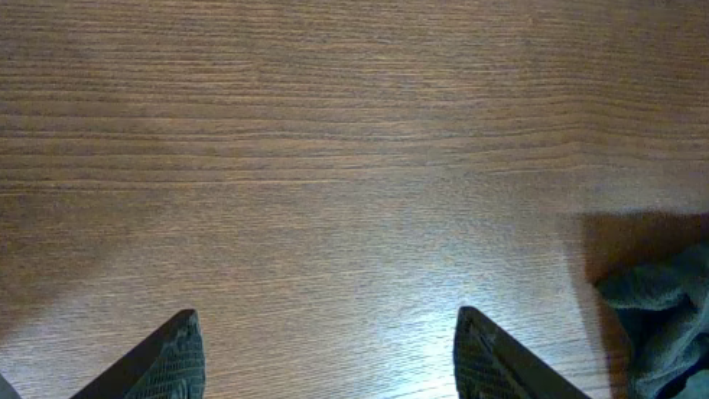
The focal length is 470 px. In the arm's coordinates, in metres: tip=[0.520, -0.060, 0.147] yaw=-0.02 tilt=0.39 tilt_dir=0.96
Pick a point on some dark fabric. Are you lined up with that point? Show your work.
Dark fabric: pixel (701, 304)
Going straight down, the gripper lands at: (263, 192)
Gap right in the picture ≈ 0.264 m
Gap up in the picture ≈ -0.073 m
Picture right, in the arm's axes = (cos(yaw), sin(yaw)) = (cos(-0.02), sin(-0.02)) = (1.000, -0.020)
Picture up, in the arm's axes = (-sin(yaw), cos(yaw)) = (0.020, 1.000)
Move = gap right × picture right + gap up × picture up = 0.264 × (1.000, -0.020) + (-0.073) × (0.020, 1.000) = (0.263, -0.078) m
New position = tip + move = (0.520, -0.060) + (0.263, -0.078) = (0.783, -0.138) m
Length of the move = √(0.263² + (-0.078)²) = 0.274 m
Lined up (within 0.02 m)? 0.274 ≥ 0.02, so no
